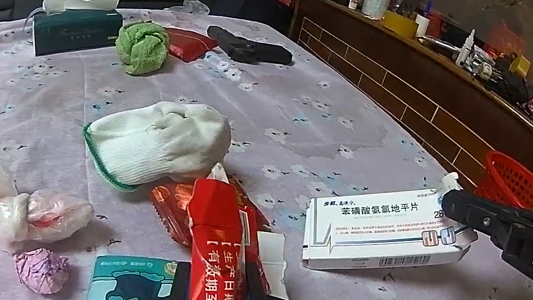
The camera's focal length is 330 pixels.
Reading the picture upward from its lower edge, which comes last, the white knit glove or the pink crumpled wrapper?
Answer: The white knit glove.
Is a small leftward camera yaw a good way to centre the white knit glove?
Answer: Yes.
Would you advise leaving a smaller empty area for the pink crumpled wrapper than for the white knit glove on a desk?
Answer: Yes.
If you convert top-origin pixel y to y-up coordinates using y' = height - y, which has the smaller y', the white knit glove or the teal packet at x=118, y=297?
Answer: The teal packet.
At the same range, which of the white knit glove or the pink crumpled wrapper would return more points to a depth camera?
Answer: The white knit glove.
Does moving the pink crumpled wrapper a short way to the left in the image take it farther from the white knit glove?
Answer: Yes.
